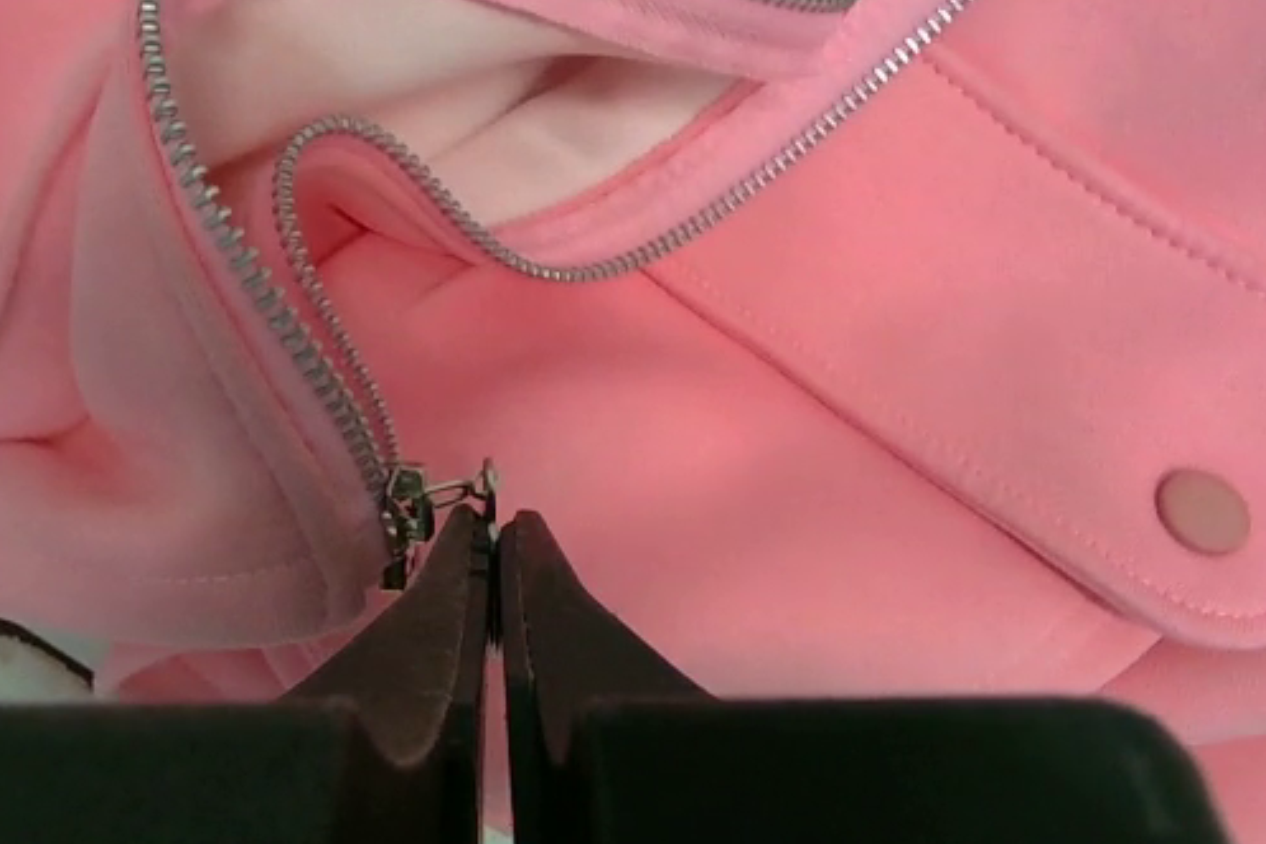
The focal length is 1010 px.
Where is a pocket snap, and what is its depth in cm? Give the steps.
Location: (1206, 507)
Edges: (1178, 543), (1226, 483)
Span in the image = sqrt((1226 - 1178)^2 + (543 - 483)^2) = 77 px
Actual span: about 1.5 cm
Distance = focal length * actual span / span in the image = 1010 * 1.5 / 77 = 19.7 cm
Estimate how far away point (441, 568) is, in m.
0.115
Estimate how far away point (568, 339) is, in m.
0.201
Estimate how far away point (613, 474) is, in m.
0.197
